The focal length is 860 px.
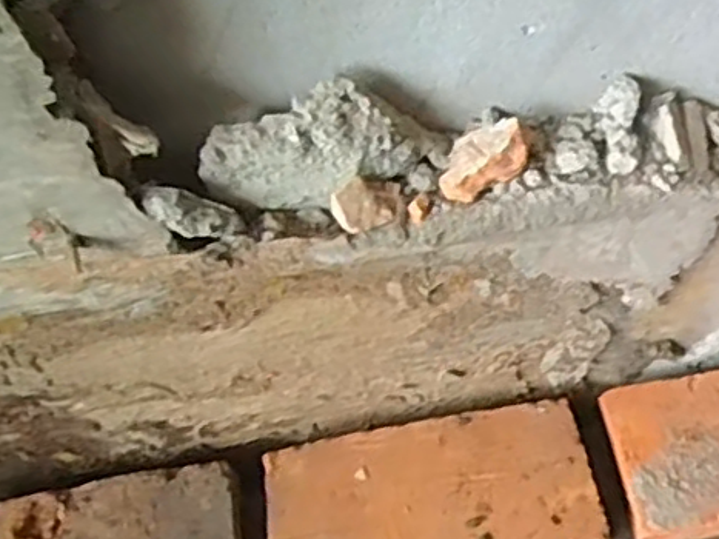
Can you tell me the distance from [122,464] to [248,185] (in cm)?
26.3

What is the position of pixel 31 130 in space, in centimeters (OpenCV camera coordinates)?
(-11.4, -4.9, 30.9)

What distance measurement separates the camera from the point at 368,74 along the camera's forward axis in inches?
14.60

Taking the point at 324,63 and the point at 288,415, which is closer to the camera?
the point at 324,63

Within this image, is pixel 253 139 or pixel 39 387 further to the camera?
pixel 39 387

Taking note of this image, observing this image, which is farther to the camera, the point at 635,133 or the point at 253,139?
the point at 635,133

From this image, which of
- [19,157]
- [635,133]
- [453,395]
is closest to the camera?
[19,157]

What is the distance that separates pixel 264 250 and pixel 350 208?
0.138 ft

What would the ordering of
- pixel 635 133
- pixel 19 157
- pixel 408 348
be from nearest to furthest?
pixel 19 157 < pixel 635 133 < pixel 408 348

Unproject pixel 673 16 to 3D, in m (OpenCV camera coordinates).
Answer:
(0.137, -0.110, 0.364)

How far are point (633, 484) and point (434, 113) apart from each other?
0.253 metres

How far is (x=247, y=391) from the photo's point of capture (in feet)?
1.661

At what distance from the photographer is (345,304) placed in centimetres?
44.8

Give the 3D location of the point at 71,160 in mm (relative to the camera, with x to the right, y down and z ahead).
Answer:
(-106, -40, 324)

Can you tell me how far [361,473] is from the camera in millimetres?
508

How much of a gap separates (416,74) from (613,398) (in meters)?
0.262

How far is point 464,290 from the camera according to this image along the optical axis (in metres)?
0.449

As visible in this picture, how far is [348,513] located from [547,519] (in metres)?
0.114

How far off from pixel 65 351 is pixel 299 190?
16.2 cm

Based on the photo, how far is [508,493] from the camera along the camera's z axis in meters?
0.495

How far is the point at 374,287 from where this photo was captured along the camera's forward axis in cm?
43.5

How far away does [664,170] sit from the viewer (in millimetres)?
387

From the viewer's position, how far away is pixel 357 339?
1.573ft
